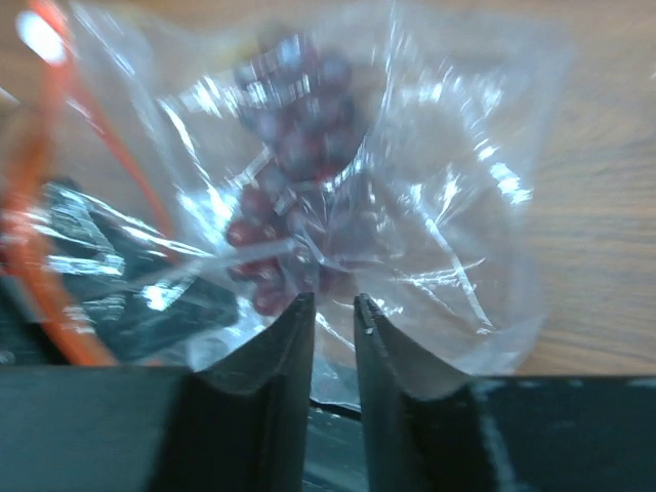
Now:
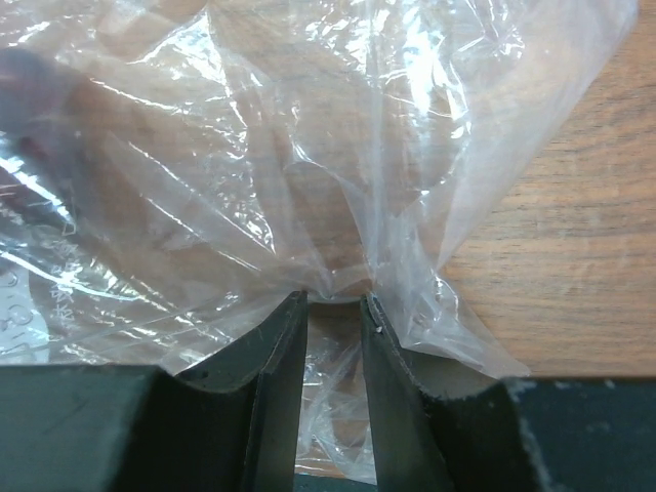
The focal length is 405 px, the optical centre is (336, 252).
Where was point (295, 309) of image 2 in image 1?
on the gripper
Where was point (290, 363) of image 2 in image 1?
on the gripper
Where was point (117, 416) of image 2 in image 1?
on the gripper
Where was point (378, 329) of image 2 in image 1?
on the gripper
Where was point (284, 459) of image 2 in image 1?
on the gripper
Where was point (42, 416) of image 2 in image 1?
on the gripper
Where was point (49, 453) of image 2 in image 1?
on the gripper
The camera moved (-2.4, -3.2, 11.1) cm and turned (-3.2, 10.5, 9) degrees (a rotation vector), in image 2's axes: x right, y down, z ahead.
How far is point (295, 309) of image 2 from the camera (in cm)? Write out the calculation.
Match in image 1: it moves with the camera, so can't triangulate
Estimated depth ~ 12.5 cm
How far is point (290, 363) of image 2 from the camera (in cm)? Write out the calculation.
Match in image 1: it moves with the camera, so can't triangulate
Estimated depth ~ 10.1 cm
